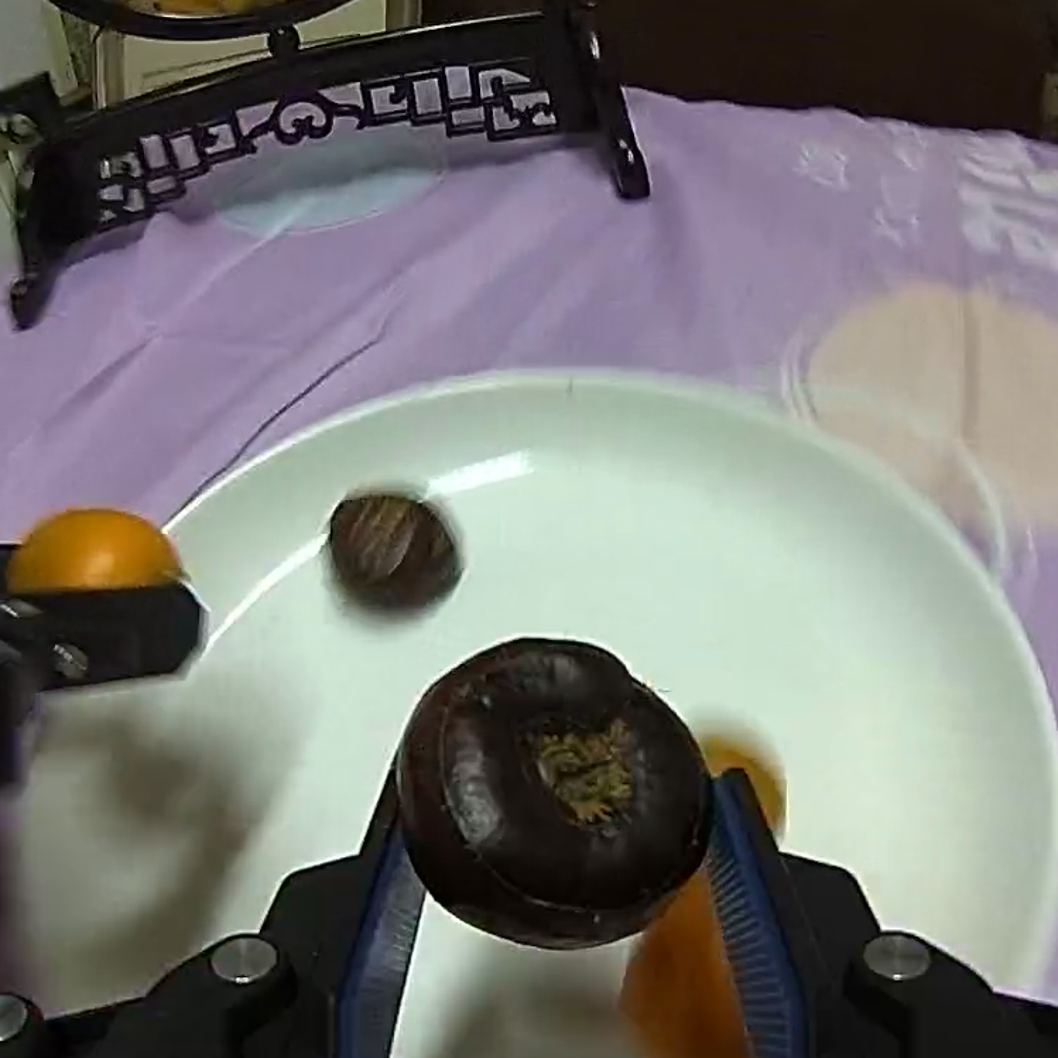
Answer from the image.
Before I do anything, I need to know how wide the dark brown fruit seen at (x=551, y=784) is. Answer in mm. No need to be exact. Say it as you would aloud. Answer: forty-one millimetres
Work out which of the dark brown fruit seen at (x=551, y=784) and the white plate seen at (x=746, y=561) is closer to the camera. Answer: the dark brown fruit
